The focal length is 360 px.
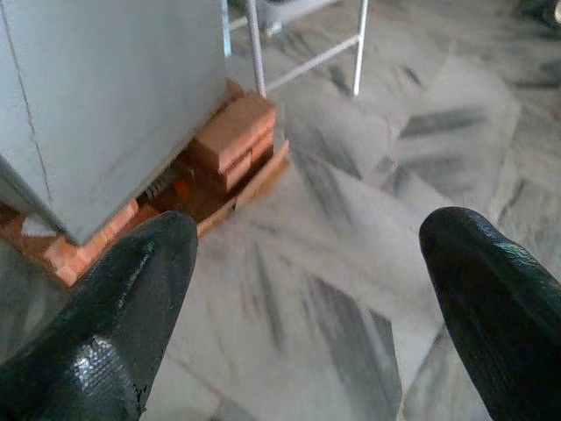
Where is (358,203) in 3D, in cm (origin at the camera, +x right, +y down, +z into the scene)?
(21.4, -1.1, 97.4)

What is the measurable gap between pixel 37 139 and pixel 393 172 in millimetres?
876

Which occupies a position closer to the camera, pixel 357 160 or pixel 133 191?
pixel 133 191

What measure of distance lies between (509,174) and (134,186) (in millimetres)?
1071

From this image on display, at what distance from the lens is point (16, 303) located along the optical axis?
77.4cm

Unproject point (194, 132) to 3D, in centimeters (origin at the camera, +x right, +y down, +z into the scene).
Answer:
(-18.3, -15.9, 75.8)

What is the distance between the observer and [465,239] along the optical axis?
0.267 ft

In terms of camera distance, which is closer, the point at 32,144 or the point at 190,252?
the point at 190,252

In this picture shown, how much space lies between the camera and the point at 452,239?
8.5 cm

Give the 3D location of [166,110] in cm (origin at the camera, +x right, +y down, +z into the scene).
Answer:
(-20.1, -16.9, 62.8)

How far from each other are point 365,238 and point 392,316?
20.1cm

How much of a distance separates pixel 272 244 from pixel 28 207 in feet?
1.67

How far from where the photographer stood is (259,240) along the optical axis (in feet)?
2.92

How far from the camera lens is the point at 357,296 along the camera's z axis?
0.84m

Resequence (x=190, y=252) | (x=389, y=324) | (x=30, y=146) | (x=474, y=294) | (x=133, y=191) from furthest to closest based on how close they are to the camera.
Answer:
(x=389, y=324), (x=133, y=191), (x=30, y=146), (x=190, y=252), (x=474, y=294)

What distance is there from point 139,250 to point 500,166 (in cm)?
126.7

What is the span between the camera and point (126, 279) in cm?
6.4

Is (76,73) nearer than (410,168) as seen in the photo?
Yes

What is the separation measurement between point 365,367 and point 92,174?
2.142 ft

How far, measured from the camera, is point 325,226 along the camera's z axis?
927 millimetres

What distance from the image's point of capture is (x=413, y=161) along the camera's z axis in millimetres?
1074

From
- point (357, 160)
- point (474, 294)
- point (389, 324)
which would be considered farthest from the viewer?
point (357, 160)

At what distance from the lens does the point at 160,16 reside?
0.51 metres
